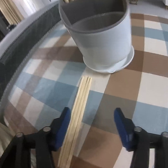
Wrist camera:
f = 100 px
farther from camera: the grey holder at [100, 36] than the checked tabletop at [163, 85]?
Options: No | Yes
No
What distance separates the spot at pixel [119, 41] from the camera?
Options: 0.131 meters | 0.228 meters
0.131 meters
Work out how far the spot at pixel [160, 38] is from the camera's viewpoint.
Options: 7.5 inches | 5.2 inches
7.5 inches
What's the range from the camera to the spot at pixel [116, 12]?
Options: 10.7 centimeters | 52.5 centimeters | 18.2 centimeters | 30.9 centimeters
10.7 centimeters
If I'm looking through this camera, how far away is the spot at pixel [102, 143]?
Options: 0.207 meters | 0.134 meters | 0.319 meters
0.134 meters
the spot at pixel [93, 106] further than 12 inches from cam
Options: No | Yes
No
